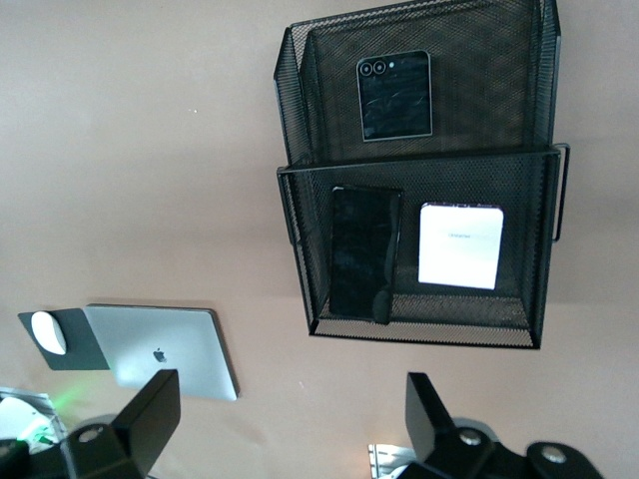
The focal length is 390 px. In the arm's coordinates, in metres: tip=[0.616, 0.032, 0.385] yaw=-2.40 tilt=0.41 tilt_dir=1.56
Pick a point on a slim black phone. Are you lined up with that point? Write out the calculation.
Slim black phone: at (366, 217)
Where the gripper would land: (379, 203)
Error right in the image ≈ -0.012 m
Error up in the image ≈ -0.016 m
Image right, in the arm's axes = (cos(yaw), sin(yaw)) = (cos(-2.40), sin(-2.40)) = (-0.737, -0.675)
Image up, in the arm's axes = (-sin(yaw), cos(yaw)) = (0.675, -0.737)
Move = error right × image right + error up × image up = -0.012 × (-0.737, -0.675) + (-0.016) × (0.675, -0.737) = (-0.002, 0.020) m
New position = tip + move = (0.616, 0.032) + (-0.002, 0.020) = (0.614, 0.052) m
Distance to move = √((-0.002)² + 0.020²) = 0.02010 m
Lined up (within 0.02 m)? 0.02010 ≥ 0.02, so no
